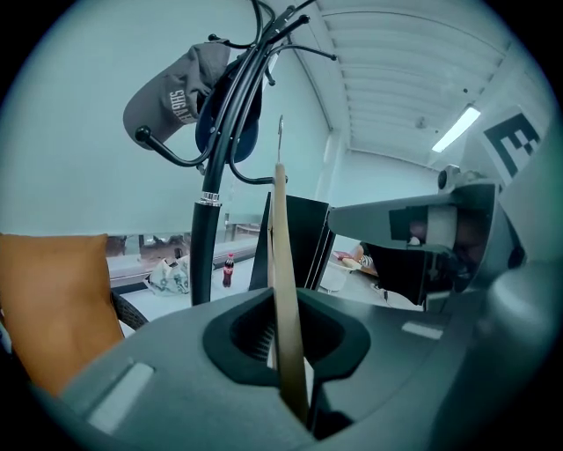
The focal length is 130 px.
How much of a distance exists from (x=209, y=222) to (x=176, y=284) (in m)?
0.63

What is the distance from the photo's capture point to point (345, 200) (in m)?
2.86

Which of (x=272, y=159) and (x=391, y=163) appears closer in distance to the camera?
(x=272, y=159)

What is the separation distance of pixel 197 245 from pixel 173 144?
21.01 inches

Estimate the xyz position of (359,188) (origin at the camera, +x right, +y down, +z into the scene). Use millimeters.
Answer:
(1780, -815, 2732)

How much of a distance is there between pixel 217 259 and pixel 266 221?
0.56 metres

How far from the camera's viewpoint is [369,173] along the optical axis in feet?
8.62

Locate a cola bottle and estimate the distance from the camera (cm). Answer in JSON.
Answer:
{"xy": [228, 269], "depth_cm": 77.6}

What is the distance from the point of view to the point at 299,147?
1360 millimetres

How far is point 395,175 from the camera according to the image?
2.39 m

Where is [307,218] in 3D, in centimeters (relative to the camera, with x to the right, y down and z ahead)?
(13.1, -2.8, 65.8)

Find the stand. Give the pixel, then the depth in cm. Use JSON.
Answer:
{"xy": [204, 247], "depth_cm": 23.1}

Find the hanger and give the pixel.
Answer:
(281, 265)

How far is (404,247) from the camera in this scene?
0.07 metres

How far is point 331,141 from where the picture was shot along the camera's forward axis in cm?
208.9

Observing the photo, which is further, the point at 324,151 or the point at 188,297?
the point at 324,151

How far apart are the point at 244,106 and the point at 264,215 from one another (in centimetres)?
59.7

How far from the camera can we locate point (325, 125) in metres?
1.85

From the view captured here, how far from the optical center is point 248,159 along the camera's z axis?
82.3 centimetres

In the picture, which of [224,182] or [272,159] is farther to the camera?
[272,159]
